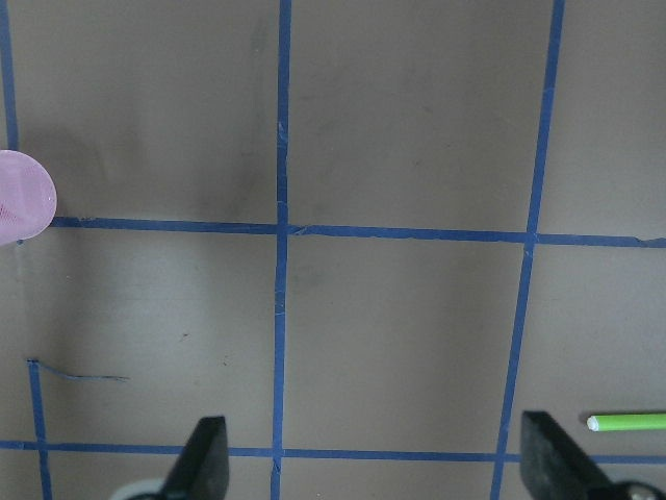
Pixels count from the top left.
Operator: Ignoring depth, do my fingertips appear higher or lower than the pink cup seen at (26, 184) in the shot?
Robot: lower
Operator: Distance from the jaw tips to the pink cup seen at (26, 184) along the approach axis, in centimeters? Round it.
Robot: 26 cm
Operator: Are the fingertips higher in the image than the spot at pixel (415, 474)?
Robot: yes
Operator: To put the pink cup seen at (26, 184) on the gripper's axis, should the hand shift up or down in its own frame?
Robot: up
